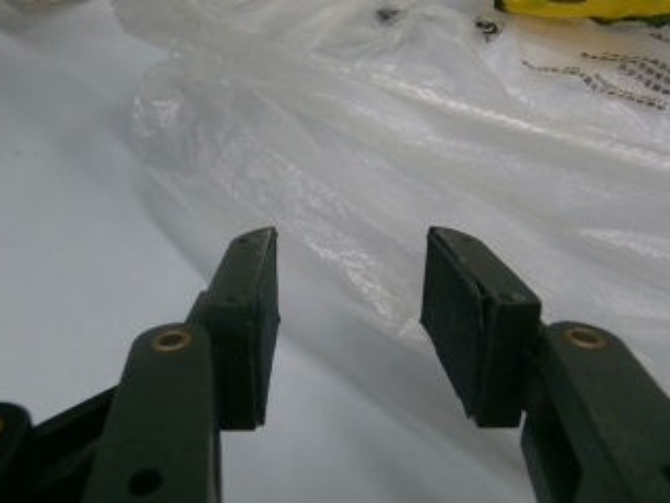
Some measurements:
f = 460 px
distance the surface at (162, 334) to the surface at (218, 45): 21.7 cm.
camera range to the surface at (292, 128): 20.2 cm.
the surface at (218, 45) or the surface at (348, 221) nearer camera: The surface at (348, 221).
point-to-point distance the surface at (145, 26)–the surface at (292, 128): 13.6 cm.
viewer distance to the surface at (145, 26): 26.4 cm.
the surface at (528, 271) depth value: 14.7 cm.
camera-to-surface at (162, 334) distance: 7.0 cm.
